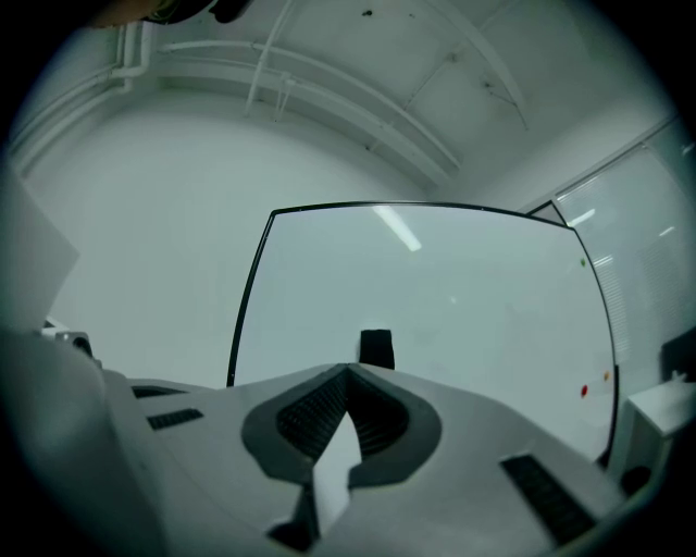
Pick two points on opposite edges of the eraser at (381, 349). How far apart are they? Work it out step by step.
Actual size ≈ 5.4 cm
Edges: (359, 349), (393, 349)
Size in pixels = 393 - 359 = 34 px
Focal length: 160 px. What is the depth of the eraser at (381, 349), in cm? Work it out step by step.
Distance from the camera = focal length · actual size / size in pixels = 160 · 5.4 / 34 = 25.4 cm
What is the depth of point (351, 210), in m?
0.419
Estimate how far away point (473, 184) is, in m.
1.500
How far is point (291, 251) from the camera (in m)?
0.385
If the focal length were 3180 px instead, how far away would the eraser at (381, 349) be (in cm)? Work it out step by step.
Distance from the camera = focal length · actual size / size in pixels = 3180 · 5.4 / 34 = 505.1 cm
